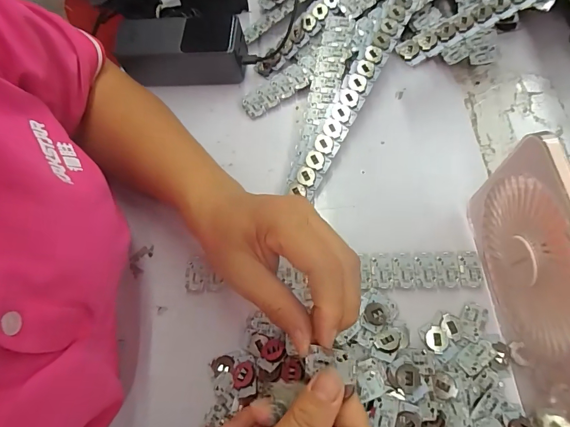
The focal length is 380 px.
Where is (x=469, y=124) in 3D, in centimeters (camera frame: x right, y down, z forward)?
(18.3, -8.9, 37.4)

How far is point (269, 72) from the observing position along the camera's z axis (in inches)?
16.55

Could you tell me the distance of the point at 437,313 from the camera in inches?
12.36

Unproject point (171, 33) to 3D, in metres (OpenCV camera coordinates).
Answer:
(-0.118, -0.188, 0.396)

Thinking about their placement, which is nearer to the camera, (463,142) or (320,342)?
(320,342)

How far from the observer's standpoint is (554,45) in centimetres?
38.8

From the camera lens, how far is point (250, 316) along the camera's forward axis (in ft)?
1.09

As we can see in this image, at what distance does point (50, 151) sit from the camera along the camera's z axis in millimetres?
248

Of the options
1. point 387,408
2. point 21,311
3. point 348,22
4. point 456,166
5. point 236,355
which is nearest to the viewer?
point 21,311

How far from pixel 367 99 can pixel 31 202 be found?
0.30m

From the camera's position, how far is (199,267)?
34.8 centimetres

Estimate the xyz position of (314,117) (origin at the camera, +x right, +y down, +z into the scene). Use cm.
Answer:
(3.0, -9.7, 38.1)

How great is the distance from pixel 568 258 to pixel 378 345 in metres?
0.14

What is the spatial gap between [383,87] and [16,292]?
13.65 inches

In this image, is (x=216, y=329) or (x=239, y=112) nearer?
(x=216, y=329)

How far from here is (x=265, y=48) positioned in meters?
0.43

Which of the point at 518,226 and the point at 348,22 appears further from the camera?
the point at 348,22

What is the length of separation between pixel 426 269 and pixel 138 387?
0.26 metres

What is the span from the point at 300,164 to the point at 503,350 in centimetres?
22.8

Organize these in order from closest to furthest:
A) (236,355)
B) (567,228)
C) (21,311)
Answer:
(21,311), (567,228), (236,355)

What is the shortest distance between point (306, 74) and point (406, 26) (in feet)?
0.38

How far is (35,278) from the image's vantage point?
0.21 meters

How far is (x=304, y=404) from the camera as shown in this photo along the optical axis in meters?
0.21
